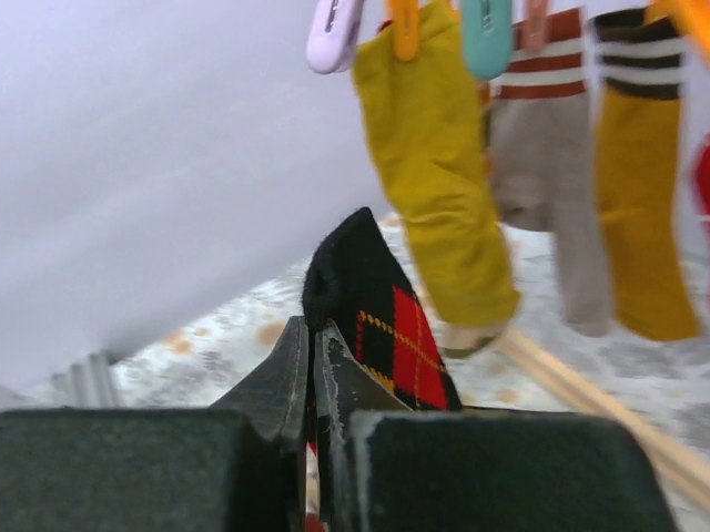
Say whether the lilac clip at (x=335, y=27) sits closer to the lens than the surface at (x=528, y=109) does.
yes
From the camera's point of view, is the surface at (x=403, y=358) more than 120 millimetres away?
yes
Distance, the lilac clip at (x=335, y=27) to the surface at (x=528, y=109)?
Around 24.5 centimetres.
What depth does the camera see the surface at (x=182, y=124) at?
Around 65.5 centimetres.
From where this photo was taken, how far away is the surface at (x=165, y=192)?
Looks like 68.3 centimetres.
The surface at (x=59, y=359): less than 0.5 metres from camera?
no
